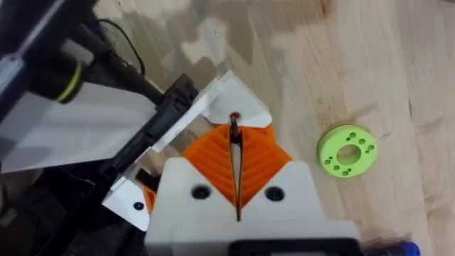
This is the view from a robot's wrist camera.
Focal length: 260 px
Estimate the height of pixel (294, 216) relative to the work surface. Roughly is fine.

around 298 mm

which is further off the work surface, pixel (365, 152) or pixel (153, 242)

pixel (153, 242)

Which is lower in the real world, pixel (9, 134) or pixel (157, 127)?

pixel (157, 127)

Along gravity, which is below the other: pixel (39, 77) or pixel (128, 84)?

pixel (128, 84)

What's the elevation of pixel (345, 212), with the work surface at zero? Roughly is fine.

around 0 mm

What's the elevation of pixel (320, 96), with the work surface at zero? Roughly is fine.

around 0 mm

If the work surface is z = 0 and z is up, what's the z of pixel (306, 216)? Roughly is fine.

around 298 mm

